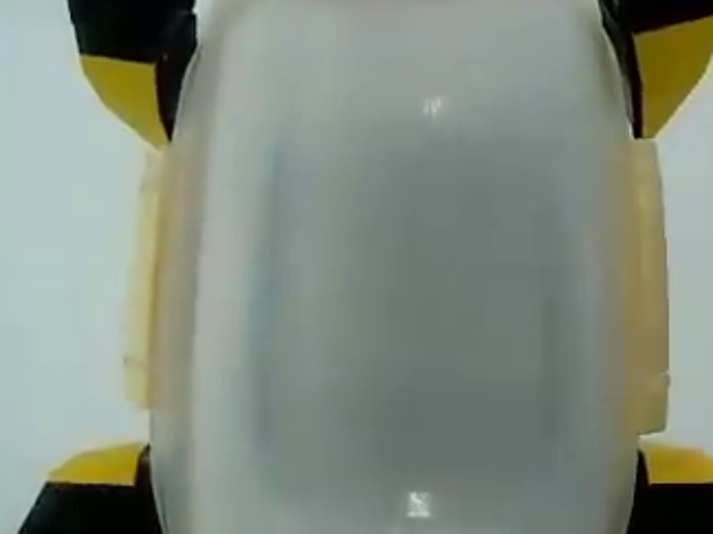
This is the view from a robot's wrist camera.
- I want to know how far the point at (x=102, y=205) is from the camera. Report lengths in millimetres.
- 197 mm.
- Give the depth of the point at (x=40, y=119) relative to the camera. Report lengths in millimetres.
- 219 mm.
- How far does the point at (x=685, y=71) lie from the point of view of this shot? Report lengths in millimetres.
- 73 mm.
